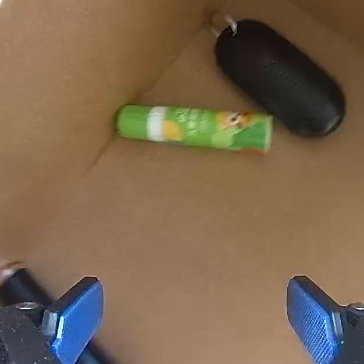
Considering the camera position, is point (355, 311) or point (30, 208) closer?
point (355, 311)

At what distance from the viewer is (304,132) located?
0.558ft

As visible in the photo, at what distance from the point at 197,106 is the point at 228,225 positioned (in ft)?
0.17

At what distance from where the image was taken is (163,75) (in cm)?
19.1

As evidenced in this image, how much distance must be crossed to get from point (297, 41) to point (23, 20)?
117mm

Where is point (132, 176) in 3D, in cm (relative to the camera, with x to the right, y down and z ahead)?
(-2.2, -0.3, 19.4)

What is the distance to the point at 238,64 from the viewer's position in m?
0.17

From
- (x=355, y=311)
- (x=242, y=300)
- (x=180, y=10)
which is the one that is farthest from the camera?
(x=242, y=300)

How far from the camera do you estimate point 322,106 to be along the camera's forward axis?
16.3 cm

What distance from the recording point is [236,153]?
0.603 ft

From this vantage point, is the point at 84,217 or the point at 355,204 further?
the point at 84,217

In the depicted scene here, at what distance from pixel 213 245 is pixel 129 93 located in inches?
2.89

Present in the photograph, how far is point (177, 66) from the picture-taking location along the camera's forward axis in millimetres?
190

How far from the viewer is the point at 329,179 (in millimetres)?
173

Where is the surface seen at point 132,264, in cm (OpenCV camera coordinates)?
(-2.2, 3.7, 19.3)

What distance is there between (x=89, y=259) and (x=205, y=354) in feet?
0.23

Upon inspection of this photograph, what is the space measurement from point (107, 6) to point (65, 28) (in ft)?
0.05

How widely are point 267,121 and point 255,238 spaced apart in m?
0.05

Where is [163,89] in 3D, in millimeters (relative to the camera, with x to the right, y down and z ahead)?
(-8, -41, 191)

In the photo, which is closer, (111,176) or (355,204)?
(355,204)

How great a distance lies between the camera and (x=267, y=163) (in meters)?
0.18

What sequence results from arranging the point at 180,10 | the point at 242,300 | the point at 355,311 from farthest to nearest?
the point at 242,300 > the point at 180,10 > the point at 355,311

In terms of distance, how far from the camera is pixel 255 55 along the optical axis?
168mm
